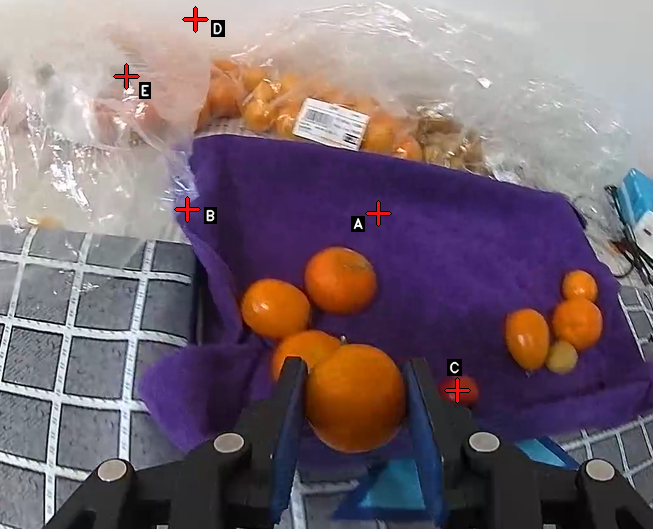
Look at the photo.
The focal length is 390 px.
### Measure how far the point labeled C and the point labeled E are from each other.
0.303 m

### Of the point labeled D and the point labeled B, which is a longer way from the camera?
The point labeled D

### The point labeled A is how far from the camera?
0.296 m

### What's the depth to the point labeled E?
0.235 m

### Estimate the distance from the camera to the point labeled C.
0.199 m

